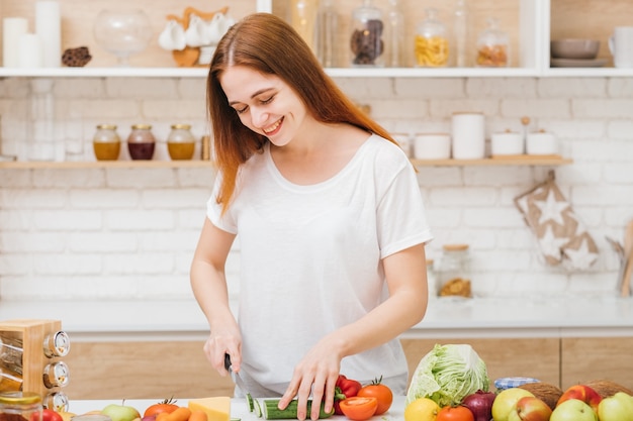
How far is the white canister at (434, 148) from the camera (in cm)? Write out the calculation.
Edges: (413, 147), (451, 147)
Physical size ≈ 15.6 cm
Size in pixels = 451 − 413 = 38 px
Focal length ≈ 910 px
Distance = focal length × physical size ÷ size in pixels = 910 × 15.6 ÷ 38 = 373.6 cm
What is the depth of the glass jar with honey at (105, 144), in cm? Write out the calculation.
Edges: (106, 124), (106, 160)
Physical size ≈ 14.8 cm
Size in pixels = 160 − 124 = 36 px
Distance = focal length × physical size ÷ size in pixels = 910 × 14.8 ÷ 36 = 374.1 cm
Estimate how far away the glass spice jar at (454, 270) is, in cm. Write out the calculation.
Edges: (453, 243), (455, 296)
Physical size ≈ 22.2 cm
Size in pixels = √((455 − 453)² + (296 − 243)²) = 53 px
Distance = focal length × physical size ÷ size in pixels = 910 × 22.2 ÷ 53 = 381.2 cm
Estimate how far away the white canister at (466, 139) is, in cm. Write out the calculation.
Edges: (468, 112), (468, 159)
Physical size ≈ 19.2 cm
Size in pixels = 159 − 112 = 47 px
Distance = focal length × physical size ÷ size in pixels = 910 × 19.2 ÷ 47 = 371.7 cm
